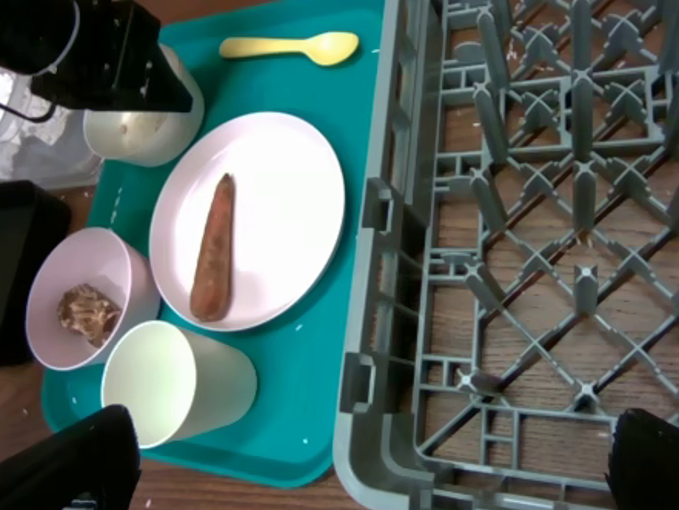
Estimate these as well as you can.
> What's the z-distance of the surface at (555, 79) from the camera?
Somewhere near 33.3 centimetres.
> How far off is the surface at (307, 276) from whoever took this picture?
Around 38.5 centimetres.
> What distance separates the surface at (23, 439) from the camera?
Around 48.1 centimetres.
